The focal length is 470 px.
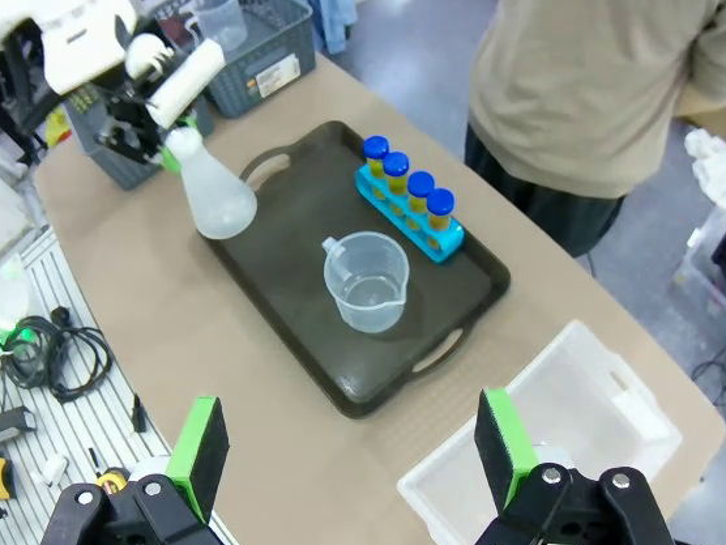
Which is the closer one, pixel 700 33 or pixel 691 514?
pixel 700 33

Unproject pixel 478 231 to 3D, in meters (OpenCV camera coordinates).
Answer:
(0.167, -0.058, 0.669)

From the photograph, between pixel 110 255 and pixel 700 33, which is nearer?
pixel 700 33

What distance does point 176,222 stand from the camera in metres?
0.720

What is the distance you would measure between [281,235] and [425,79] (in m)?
1.626

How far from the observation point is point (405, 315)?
24.59 inches

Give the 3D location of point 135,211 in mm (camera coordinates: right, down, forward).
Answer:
(-386, -104, 739)

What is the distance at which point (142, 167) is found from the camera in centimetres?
73.4

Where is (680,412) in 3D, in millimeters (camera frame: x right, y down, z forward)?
(442, 193, 535)

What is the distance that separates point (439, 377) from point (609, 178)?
0.402 m

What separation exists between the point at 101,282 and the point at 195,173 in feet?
1.088

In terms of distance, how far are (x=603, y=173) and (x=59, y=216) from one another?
94.0 cm

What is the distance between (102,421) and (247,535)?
1.259ft

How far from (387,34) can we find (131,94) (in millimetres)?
2125

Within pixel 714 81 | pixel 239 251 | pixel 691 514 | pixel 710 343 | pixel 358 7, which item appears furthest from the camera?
pixel 358 7

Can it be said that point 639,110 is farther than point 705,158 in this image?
No

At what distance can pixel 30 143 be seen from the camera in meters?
1.882

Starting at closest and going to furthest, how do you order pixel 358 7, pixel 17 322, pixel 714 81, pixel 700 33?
pixel 700 33 → pixel 714 81 → pixel 17 322 → pixel 358 7

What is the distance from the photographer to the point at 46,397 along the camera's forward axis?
0.752m

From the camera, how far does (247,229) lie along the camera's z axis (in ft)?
2.287

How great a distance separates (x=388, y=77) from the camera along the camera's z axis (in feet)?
6.730

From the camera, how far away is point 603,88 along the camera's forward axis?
0.535 meters

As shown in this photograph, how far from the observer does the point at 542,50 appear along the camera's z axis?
1.814 feet
